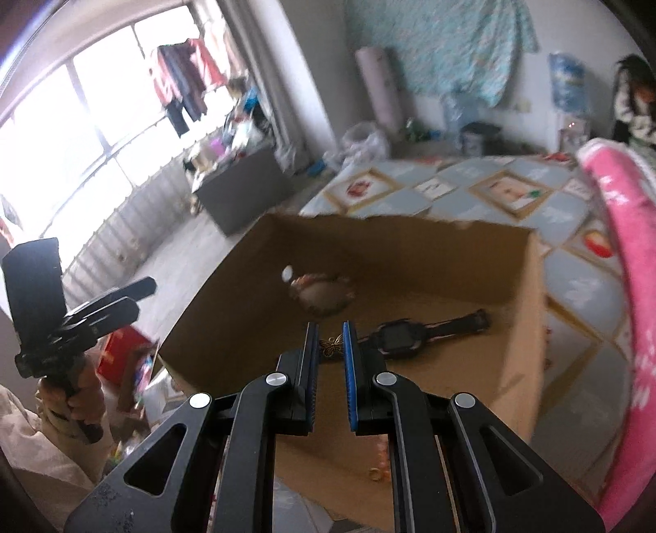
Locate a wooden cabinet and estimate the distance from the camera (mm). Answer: No wooden cabinet visible
black watch visible? Answer yes or no. Answer: Yes
Estimate depth: point (297, 148). (in mm) Roughly is fine. Answer: 1675 mm
how far past point (177, 351) is point (227, 251), depth-wise
(in mm) Roughly is fine. Answer: 1178 mm
